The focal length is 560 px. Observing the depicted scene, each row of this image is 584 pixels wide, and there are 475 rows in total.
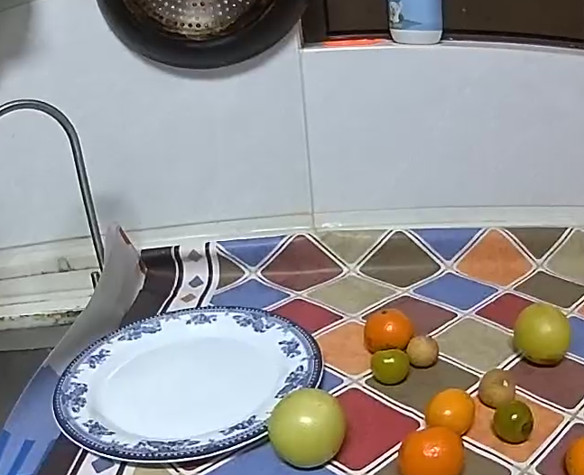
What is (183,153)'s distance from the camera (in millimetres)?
618

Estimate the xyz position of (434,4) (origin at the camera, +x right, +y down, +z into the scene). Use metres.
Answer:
(0.157, -0.264, 0.568)

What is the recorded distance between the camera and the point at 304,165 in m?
0.623

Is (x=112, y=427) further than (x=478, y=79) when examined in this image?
No

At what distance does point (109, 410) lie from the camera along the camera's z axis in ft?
1.327

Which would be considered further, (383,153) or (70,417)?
(383,153)

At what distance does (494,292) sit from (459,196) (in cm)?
12.9

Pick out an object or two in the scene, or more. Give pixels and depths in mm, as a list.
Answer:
- empty blue-and-white plate (135, 433): 374 mm
- back wall (190, 127): 609 mm
- green apple (306, 426): 323 mm

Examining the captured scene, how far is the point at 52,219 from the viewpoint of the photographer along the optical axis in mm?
644

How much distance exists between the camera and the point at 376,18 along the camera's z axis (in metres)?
0.628

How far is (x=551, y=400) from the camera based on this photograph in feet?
1.240

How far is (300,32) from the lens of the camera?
576mm

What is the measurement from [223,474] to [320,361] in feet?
0.426

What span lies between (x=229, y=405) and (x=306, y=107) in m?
0.340

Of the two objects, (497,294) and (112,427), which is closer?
(112,427)

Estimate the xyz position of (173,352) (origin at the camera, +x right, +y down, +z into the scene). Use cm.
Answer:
(-10.7, 10.2, 48.4)

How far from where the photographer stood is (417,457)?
30.0cm

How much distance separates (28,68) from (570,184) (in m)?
0.655
